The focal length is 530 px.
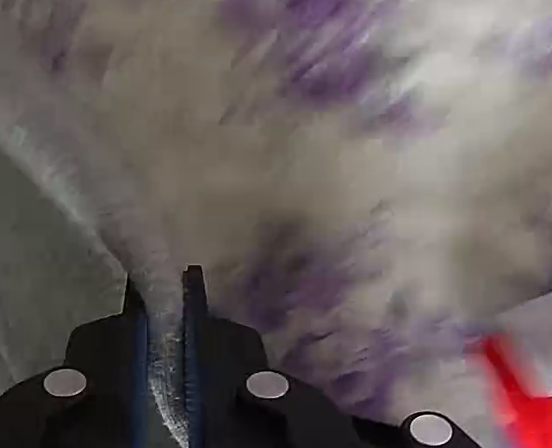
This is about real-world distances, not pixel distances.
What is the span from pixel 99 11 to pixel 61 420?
9.9 cm

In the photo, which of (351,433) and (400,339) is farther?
(400,339)

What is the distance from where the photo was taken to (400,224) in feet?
0.383

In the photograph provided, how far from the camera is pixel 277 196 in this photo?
0.391ft

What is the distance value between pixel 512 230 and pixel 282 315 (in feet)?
0.185

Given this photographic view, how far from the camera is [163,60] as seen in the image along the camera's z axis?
4.77 inches

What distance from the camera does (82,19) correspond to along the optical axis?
0.122m

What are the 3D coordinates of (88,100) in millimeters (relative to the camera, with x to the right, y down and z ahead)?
(-46, -30, 122)

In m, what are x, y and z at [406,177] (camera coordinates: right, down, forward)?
(0.030, -0.010, 0.117)

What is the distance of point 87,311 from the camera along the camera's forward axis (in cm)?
12.0

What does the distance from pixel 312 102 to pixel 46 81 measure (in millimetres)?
65

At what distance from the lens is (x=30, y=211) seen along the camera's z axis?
0.402ft

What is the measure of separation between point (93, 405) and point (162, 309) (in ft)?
0.115

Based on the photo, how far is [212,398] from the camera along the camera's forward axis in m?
0.081

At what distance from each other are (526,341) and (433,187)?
4.1cm

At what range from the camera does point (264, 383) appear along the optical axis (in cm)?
8.2

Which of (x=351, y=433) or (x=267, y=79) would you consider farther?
(x=267, y=79)

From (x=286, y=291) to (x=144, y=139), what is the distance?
48 millimetres

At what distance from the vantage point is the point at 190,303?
0.102 metres

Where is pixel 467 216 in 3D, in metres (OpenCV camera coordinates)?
(0.044, -0.001, 0.116)

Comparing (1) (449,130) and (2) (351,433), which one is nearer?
(2) (351,433)
